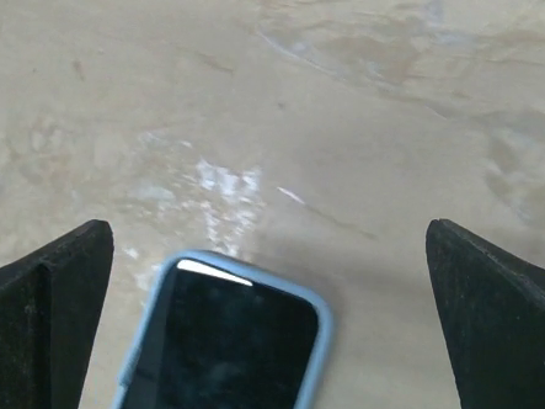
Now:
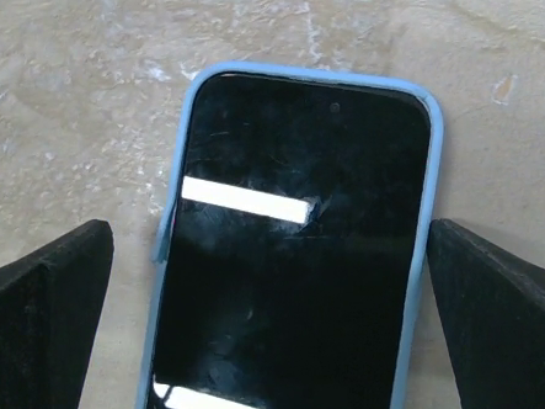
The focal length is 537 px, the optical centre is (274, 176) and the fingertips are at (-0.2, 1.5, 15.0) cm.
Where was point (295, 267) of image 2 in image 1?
out of view
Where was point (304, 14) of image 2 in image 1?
[205, 209]
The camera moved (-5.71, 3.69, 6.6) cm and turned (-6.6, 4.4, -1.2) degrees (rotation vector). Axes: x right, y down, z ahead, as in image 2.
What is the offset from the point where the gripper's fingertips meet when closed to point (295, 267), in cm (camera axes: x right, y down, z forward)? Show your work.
In image 1: out of view, so can't triangulate
Depth ≈ 15.6 cm
Right of the camera = (x - centre x) * depth / focal length = (295 - 274) * 15.6 / 537 = 0.6 cm
Down from the camera = (y - centre y) * depth / focal length = (267 - 176) * 15.6 / 537 = 2.6 cm
Offset = (right, down, depth) - fingertips = (0.6, 2.6, 15.6) - (-0.2, 1.5, 15.0) = (0.8, 1.1, 0.6) cm
Between the fingers? maybe
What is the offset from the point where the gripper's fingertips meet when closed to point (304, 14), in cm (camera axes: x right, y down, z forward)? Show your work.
In image 1: (205, 209)
Lens distortion: small
Without the rotation = (205, 209) rotated by (6.6, -4.4, 1.2) degrees = (163, 145)
Shift in x = 163 - 304 = -141 px
Pixels from centre = 163 - 274 = -111 px
Depth = (focal length * move right - pixels from centre * move ahead) / shift = (537 * (-5.71) - (-111) * 6.6) / (-141) = (-3066.27 - (-732.6)) / (-141) = -2333.67 / (-141) = 16.6 cm
Right of the camera = (x - centre x) * depth / focal length = (304 - 274) * 16.6 / 537 = 0.9 cm
Down from the camera = (y - centre y) * depth / focal length = (14 - 176) * 16.6 / 537 = -5.0 cm
Offset = (right, down, depth) - fingertips = (0.9, -5.0, 16.6) - (-0.2, 1.5, 15.0) = (1.1, -6.5, 1.6) cm
Between the fingers? no
